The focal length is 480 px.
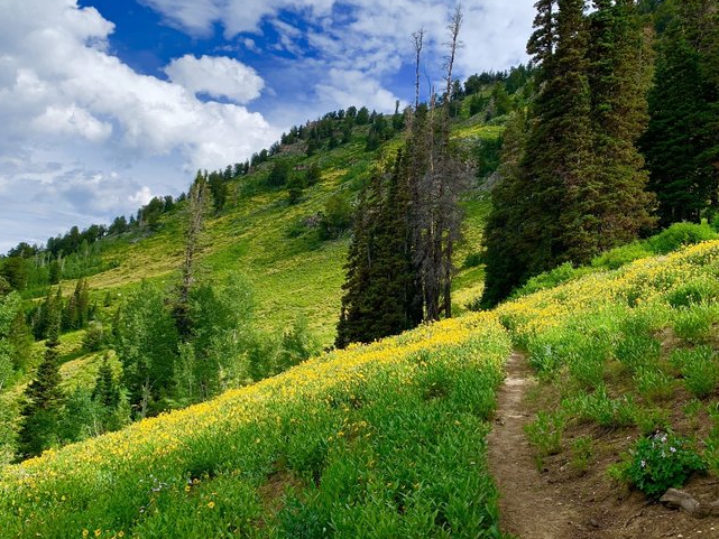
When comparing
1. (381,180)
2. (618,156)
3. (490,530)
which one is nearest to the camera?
(490,530)

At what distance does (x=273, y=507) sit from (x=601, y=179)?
89.2 ft

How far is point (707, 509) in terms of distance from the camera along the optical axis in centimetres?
455

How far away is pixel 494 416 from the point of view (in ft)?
27.2

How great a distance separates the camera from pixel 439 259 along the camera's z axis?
3291cm

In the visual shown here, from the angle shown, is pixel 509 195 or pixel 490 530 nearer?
pixel 490 530

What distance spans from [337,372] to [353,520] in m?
9.12

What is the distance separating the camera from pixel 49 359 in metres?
49.5

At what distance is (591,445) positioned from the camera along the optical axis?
6424 millimetres

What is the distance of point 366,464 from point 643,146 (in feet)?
124

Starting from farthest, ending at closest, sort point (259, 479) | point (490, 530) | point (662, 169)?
point (662, 169) → point (259, 479) → point (490, 530)

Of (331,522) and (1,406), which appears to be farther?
(1,406)

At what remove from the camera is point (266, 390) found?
50.3ft

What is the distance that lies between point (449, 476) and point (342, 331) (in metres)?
42.7

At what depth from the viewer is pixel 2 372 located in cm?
3343

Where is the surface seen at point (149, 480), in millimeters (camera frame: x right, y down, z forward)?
(-3237, 3243, 7451)

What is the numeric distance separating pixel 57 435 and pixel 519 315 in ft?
154

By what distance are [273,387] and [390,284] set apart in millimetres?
27752

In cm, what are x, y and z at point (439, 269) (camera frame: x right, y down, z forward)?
(532, -3, 3252)

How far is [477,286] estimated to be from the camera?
64.2 metres

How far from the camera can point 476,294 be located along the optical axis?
5662 centimetres

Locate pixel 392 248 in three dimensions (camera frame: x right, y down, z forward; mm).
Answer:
(2976, -2001, 44511)

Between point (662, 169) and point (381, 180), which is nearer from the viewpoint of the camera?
point (662, 169)
